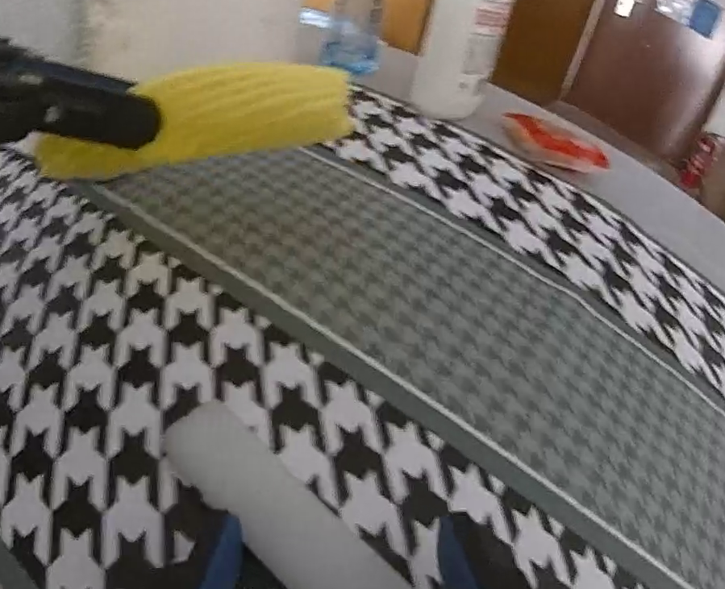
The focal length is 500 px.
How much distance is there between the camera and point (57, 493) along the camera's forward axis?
106 mm

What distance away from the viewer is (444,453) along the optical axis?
13.9 centimetres

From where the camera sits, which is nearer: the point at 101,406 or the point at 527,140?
the point at 101,406

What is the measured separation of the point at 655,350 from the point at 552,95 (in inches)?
136.84

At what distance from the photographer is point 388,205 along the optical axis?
232mm

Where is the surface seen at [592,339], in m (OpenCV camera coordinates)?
(0.097, 0.016, 0.193)

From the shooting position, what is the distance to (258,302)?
0.557ft

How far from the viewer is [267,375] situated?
0.148 metres

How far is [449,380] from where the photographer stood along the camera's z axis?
16.0cm

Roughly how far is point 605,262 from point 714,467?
0.401 ft

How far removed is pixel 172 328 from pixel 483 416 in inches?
4.16

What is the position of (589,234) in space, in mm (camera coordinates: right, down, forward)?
(128, -39, 261)

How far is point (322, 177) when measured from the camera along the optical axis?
0.241 metres

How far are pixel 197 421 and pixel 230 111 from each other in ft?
0.327

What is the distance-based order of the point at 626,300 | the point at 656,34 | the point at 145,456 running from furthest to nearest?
the point at 656,34, the point at 626,300, the point at 145,456

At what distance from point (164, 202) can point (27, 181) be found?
3.37 inches

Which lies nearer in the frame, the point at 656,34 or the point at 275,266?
the point at 275,266

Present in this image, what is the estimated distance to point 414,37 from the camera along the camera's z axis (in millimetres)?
1341

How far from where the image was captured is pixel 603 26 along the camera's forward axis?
9.440 ft

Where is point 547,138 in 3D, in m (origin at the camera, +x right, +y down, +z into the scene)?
(0.134, -0.119, 0.334)

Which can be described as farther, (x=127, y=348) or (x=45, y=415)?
(x=127, y=348)

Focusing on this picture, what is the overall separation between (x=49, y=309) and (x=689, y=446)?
25.1 centimetres

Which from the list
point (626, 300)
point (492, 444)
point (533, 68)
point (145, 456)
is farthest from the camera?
point (533, 68)
